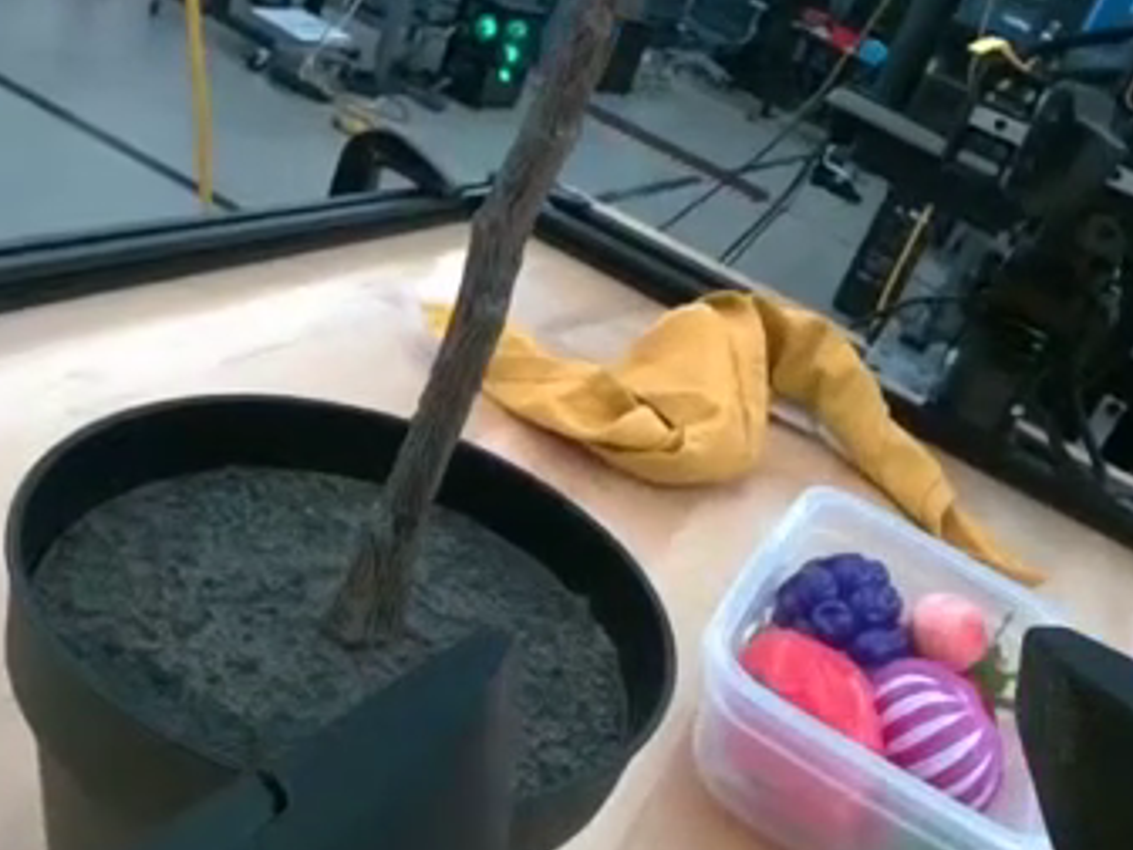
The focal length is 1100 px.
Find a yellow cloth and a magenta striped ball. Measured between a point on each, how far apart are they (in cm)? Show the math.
Yellow cloth: pixel (665, 413), depth ≈ 52.3 cm
Magenta striped ball: pixel (935, 723), depth ≈ 34.2 cm
Difference in the image plane ≈ 14.1 cm
Depth difference = 52.3 - 34.2 = 18.1 cm
Straight-line distance = √(difference in the image plane² + depth difference²) = √(14.1² + 18.1²) = 22.9 cm
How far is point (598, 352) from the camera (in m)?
0.62
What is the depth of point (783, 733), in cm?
30.3
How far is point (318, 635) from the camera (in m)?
0.21
